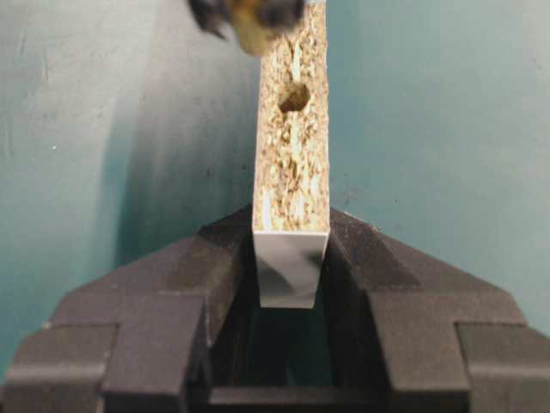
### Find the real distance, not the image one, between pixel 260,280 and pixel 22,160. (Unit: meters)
0.09

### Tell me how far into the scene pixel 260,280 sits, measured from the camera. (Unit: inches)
6

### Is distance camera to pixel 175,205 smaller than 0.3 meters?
Yes

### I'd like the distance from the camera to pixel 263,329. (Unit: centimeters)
15

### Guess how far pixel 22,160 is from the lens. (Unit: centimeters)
17

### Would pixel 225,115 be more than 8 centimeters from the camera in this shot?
Yes

